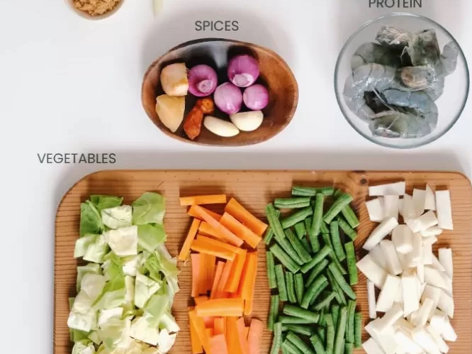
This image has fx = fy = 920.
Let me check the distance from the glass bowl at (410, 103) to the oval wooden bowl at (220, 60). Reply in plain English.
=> ~23.5 centimetres
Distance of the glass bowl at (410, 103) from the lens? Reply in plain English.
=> Around 101.5 centimetres.
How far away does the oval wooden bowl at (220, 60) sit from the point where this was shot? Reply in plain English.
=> Roughly 109.6 centimetres.
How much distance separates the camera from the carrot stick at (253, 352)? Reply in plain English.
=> I'd estimate 108.5 centimetres.
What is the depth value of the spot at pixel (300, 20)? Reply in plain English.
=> The depth is 110.8 centimetres.
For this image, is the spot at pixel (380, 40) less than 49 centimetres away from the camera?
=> Nope.
